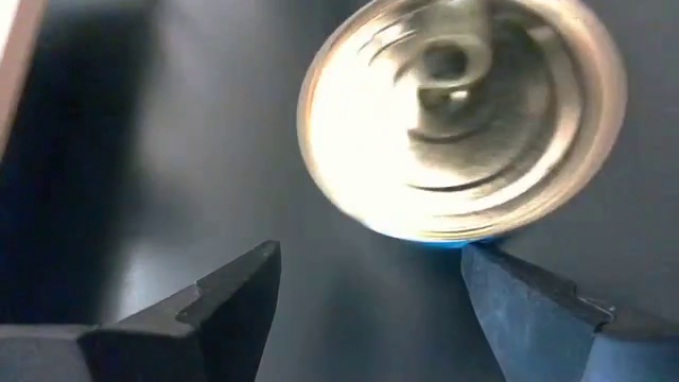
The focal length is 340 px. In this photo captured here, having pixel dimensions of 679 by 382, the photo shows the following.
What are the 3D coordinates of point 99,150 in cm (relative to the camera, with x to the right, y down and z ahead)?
(-13.5, -2.4, 18.8)

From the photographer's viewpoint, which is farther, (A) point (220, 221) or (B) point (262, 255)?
(A) point (220, 221)

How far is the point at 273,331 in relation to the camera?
136 mm

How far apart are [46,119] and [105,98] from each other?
0.045m

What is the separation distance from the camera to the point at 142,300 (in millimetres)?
157

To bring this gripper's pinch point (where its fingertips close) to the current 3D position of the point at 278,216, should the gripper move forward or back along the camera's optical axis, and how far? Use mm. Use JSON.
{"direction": "forward", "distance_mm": 38}

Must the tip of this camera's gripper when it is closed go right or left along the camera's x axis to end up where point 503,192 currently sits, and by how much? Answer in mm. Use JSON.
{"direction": "right", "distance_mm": 31}

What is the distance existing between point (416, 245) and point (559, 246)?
0.157 ft

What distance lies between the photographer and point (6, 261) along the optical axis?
186 mm

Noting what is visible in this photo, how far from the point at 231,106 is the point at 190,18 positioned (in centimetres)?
6.9

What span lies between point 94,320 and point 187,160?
8.7 cm

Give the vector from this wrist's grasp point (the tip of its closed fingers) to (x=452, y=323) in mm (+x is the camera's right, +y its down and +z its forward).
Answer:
(28, 26, 10)

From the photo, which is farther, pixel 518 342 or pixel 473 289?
pixel 473 289

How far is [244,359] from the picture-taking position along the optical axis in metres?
0.077

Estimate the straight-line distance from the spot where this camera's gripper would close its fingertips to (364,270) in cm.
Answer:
2.5

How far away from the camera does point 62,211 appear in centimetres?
18.5

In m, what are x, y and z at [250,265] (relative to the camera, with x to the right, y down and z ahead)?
(-0.022, 0.018, 0.084)

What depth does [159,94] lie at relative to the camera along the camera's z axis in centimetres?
18.6

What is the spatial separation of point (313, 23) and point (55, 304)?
19.0 centimetres

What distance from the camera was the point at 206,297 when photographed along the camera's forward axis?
0.220ft

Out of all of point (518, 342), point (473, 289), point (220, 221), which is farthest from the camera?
point (220, 221)

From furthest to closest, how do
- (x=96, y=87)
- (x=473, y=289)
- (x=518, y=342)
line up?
(x=96, y=87), (x=473, y=289), (x=518, y=342)

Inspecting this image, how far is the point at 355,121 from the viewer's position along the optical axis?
10.0 cm

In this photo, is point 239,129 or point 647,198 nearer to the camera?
point 647,198

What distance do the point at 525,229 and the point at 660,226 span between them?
1.55 inches

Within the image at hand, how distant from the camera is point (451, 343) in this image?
11.8 cm

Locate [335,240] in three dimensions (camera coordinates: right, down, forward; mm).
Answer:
(-3, 18, 138)
